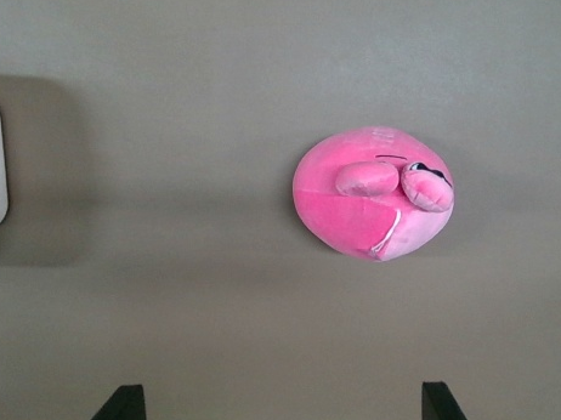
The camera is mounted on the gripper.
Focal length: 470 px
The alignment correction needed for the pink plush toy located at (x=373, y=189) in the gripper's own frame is 6.8 centimeters right and 5.7 centimeters up.
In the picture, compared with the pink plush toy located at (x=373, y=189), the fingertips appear lower.
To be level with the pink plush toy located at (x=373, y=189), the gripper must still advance 28.7 centimeters.
